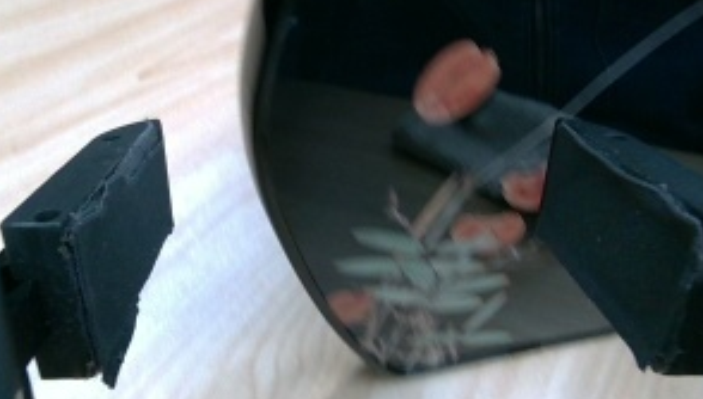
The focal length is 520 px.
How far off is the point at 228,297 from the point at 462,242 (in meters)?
0.09

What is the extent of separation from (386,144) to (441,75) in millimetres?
18

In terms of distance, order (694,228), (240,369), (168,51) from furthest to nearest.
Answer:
(168,51), (240,369), (694,228)

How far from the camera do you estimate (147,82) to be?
9.14 inches

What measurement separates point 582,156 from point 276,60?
2.08 inches

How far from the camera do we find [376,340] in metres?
0.16

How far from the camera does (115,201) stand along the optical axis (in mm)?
78

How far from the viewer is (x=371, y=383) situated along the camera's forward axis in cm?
17.6

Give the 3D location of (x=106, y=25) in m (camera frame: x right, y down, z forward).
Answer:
(-0.124, -0.088, 0.249)

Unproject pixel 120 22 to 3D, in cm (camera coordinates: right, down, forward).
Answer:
(-11.8, -9.0, 25.2)

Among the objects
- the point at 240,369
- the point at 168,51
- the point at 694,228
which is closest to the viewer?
the point at 694,228

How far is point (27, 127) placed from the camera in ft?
0.67

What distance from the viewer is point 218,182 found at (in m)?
0.21

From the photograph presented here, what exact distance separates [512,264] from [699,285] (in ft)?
0.25

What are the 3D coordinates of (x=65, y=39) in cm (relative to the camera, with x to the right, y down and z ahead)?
(-13.8, -7.7, 23.8)

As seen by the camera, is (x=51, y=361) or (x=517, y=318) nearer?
(x=51, y=361)

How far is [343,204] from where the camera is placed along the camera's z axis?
0.376 ft

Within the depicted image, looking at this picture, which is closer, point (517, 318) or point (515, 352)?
point (517, 318)

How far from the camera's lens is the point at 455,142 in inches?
4.62

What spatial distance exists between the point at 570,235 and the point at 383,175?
0.130 ft

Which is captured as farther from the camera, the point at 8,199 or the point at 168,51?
the point at 168,51

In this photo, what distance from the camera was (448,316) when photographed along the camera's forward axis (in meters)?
0.16

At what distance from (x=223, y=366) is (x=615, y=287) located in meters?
0.12
